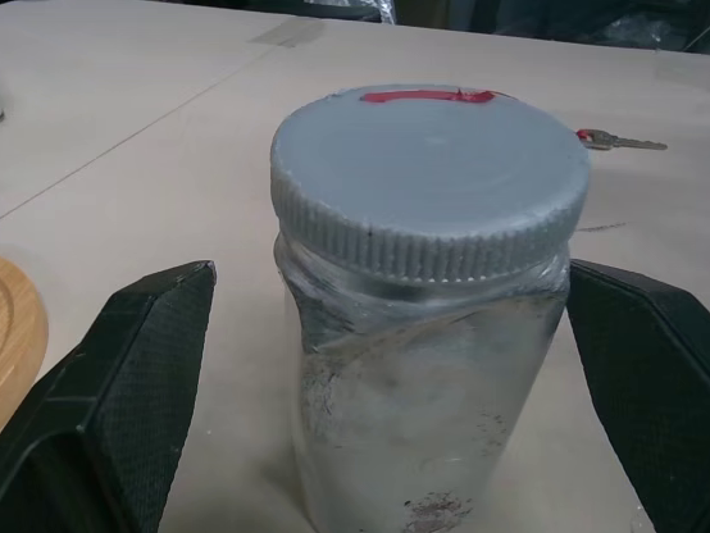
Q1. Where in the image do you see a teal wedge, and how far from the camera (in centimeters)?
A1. I don't see a teal wedge.

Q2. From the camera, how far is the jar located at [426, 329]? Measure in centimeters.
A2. The jar located at [426, 329] lies at roughly 7.4 centimetres from the camera.

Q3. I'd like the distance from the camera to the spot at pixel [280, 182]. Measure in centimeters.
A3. Seen from the camera, the spot at pixel [280, 182] lies at a depth of 7.5 centimetres.

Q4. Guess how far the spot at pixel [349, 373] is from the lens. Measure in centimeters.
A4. In this image, the depth of the spot at pixel [349, 373] is roughly 8.3 centimetres.

